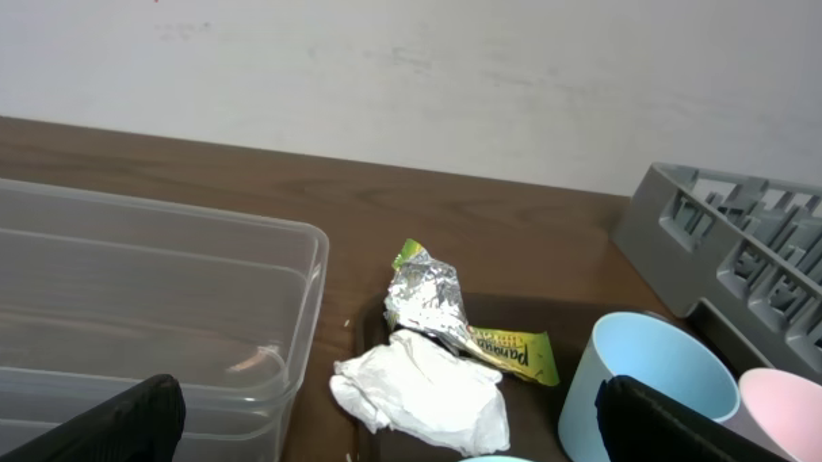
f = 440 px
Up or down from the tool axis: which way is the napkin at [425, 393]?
down
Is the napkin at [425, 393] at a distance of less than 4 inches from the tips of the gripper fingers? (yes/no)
no
